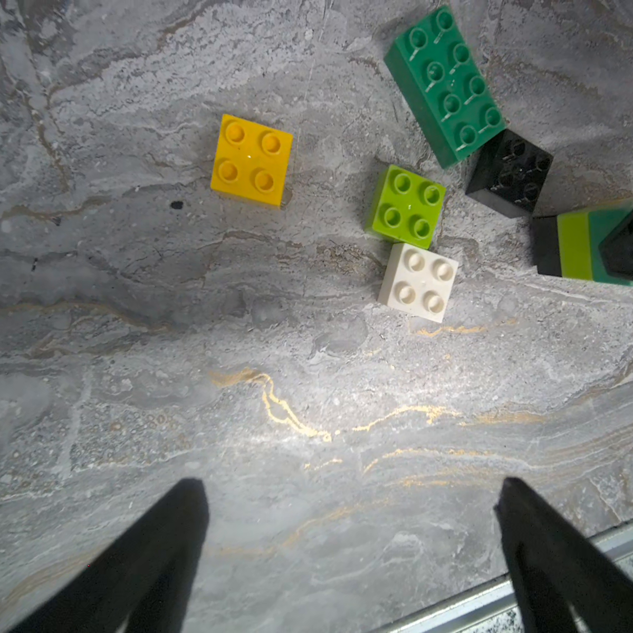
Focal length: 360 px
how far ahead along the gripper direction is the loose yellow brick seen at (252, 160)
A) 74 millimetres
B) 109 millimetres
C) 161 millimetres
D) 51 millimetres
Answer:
B) 109 millimetres
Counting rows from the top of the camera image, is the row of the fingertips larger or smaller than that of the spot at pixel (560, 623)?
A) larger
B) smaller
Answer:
B) smaller
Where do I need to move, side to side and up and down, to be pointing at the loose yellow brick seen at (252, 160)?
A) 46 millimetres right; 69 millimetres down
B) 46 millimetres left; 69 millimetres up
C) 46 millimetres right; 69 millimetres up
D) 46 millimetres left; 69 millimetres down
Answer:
B) 46 millimetres left; 69 millimetres up
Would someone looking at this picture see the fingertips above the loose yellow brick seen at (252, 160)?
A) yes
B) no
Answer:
B) no
